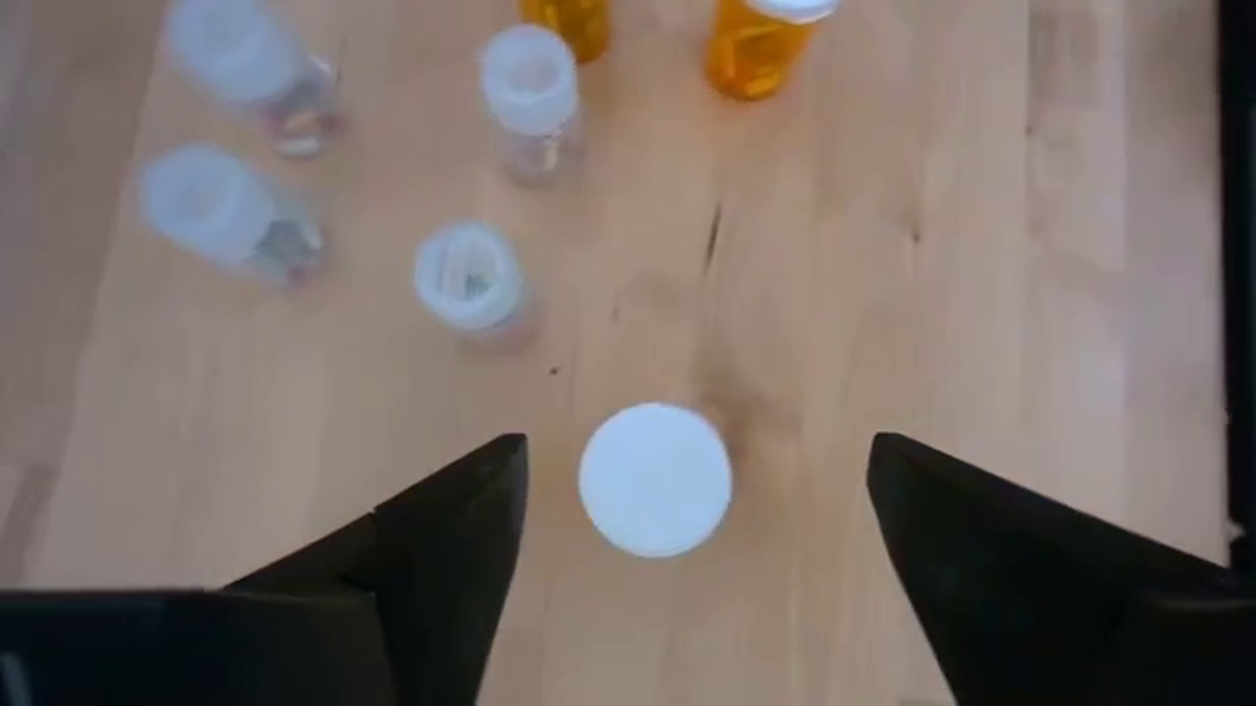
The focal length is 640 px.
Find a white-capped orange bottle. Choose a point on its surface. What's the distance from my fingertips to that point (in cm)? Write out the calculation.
Where the fingertips would meet: at (692, 471), depth ≈ 11.0 cm
White-capped orange bottle: at (658, 481), depth ≈ 18.7 cm
Forward = object depth - fingertip depth = 18.7 - 11.0 = 7.7 cm
Right of the fingertips ≈ -0.3 cm
Down from the fingertips ≈ 1.6 cm
Total distance = sqrt(forward^2 + right^2 + down^2) = sqrt(7.7^2 + (-0.3)^2 + 1.6^2) = 7.9 cm
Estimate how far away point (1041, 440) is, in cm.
28.0
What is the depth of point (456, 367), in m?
0.252
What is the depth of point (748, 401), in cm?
26.5
